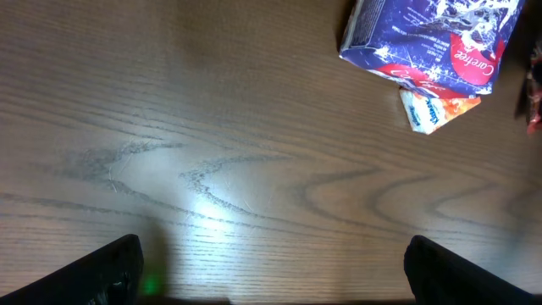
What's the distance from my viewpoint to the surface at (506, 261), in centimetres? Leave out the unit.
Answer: 44.3
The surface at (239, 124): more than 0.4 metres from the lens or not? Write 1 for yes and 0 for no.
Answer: 0
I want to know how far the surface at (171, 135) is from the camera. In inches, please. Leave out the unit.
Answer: 9.9
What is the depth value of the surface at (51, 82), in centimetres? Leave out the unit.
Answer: 21.7
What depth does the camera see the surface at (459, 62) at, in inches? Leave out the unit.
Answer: 9.5
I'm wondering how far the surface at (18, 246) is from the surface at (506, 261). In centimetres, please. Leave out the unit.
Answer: 65.0
